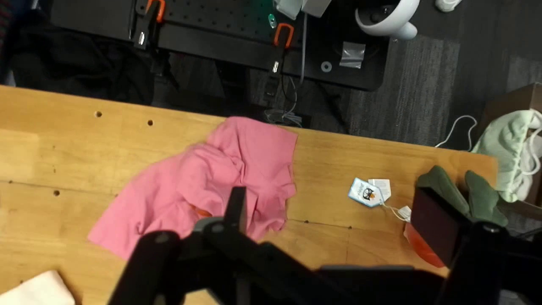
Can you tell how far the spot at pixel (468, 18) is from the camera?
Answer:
1.43 meters.
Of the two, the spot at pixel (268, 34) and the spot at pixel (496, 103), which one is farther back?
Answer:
The spot at pixel (496, 103).
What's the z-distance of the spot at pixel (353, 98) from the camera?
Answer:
1.40 meters.
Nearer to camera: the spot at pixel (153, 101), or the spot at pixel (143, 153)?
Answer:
The spot at pixel (143, 153).
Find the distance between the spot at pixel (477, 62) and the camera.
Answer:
1.42 meters.
